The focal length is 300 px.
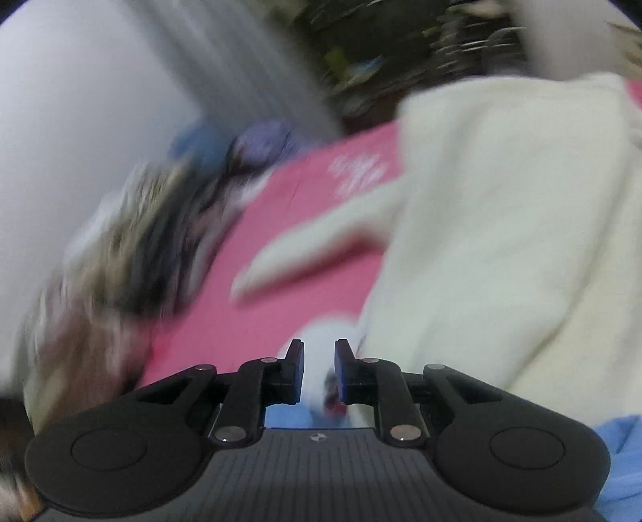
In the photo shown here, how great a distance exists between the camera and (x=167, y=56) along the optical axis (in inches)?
43.25

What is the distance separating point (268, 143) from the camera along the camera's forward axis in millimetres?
930

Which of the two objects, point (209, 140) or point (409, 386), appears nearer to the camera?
point (409, 386)

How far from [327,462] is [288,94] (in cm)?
140.0

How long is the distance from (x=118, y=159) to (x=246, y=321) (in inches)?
48.82

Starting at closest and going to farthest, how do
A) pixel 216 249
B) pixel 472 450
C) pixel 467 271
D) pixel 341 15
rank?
pixel 472 450 → pixel 467 271 → pixel 216 249 → pixel 341 15

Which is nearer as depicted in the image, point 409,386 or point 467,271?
point 409,386

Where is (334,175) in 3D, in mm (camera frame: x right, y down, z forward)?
(22, -134, 400)

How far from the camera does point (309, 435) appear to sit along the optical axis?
2.21 inches

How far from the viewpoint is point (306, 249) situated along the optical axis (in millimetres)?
268

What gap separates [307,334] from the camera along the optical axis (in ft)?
0.732

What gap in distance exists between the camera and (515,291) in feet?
0.450

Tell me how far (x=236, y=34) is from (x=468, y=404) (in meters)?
1.467

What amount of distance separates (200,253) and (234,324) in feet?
0.594

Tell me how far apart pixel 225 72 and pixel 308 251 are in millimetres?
1317

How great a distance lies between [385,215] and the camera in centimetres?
21.5

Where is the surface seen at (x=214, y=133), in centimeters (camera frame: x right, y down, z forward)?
(-52.2, -70.1, 132.9)

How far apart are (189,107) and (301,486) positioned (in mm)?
1734

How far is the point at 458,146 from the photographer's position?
0.189 meters

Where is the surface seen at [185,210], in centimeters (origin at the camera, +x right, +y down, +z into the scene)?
(-20.0, -9.3, 41.4)

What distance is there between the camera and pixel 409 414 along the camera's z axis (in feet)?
0.206

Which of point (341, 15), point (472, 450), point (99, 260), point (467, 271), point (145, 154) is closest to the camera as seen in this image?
point (472, 450)

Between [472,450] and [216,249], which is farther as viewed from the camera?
[216,249]
